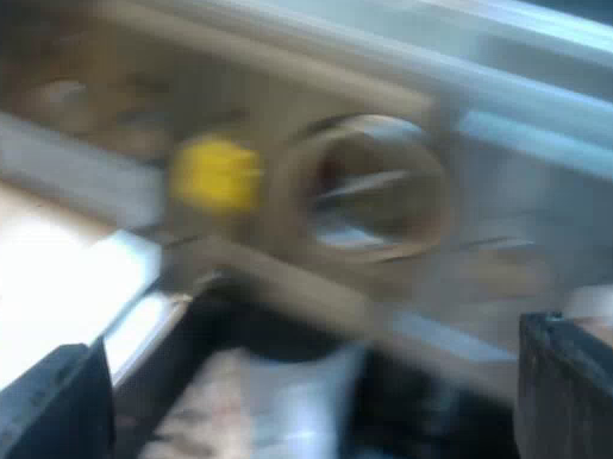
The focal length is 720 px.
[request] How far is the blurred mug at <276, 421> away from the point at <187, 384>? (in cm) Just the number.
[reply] 5.8
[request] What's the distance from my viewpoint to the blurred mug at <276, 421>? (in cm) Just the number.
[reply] 42.2
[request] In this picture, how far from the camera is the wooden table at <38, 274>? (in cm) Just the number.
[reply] 55.4
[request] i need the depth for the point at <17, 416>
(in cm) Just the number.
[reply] 7.5
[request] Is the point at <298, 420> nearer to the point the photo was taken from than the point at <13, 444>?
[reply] no
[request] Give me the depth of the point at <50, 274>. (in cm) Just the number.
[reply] 55.3
